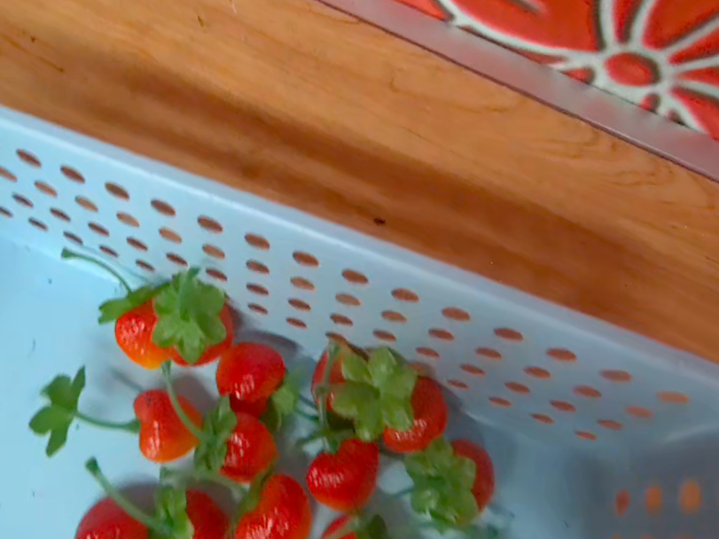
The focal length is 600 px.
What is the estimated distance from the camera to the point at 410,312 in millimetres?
183

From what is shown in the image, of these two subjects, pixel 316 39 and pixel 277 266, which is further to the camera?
pixel 316 39

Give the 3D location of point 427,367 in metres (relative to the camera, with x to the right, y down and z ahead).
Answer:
(0.022, 0.032, 0.209)

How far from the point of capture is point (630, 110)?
0.317 meters

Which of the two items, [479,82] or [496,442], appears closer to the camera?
[496,442]

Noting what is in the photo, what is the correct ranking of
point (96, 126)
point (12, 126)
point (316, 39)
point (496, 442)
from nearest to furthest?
point (12, 126), point (496, 442), point (96, 126), point (316, 39)

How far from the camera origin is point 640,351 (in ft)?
0.531

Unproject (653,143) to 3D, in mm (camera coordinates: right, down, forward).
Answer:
(141, -57, 310)

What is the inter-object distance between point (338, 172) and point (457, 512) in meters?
0.143

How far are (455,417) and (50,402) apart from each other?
0.147 meters

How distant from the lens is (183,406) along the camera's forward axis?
8.03 inches

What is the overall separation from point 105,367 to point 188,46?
15.6 centimetres

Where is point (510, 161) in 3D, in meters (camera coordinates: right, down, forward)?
(0.068, -0.046, 0.287)

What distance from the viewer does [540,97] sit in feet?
1.040

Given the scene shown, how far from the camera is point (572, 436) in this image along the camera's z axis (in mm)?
218

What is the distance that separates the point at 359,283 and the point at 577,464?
0.373 feet

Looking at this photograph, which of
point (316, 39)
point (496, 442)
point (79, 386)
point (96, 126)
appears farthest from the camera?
point (316, 39)

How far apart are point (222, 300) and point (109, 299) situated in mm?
52

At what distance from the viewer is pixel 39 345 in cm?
21.7

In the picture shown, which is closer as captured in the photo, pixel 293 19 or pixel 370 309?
pixel 370 309

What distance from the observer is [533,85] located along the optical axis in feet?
1.050

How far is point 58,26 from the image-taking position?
0.933ft

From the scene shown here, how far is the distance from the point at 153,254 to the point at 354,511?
4.28 inches
